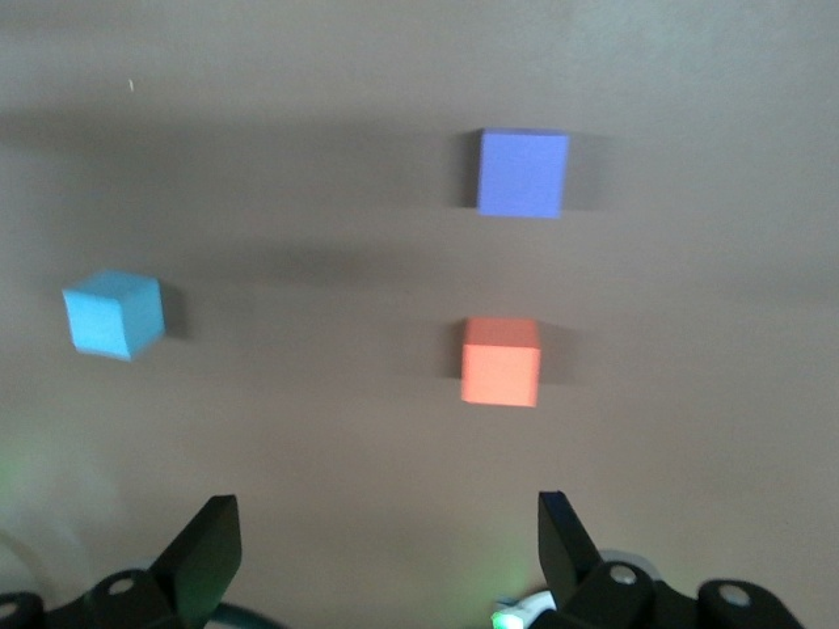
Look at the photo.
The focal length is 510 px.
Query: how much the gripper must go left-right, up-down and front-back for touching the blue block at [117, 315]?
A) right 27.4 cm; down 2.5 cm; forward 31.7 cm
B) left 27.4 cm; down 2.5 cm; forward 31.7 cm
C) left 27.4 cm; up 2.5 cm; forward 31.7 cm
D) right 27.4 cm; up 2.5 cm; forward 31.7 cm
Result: C
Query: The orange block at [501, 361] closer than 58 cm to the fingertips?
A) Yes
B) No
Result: A
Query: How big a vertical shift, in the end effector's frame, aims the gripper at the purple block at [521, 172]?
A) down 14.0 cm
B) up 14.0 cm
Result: B
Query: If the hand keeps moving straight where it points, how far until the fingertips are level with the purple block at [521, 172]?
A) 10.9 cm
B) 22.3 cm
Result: B
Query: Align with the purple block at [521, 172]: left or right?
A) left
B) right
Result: B
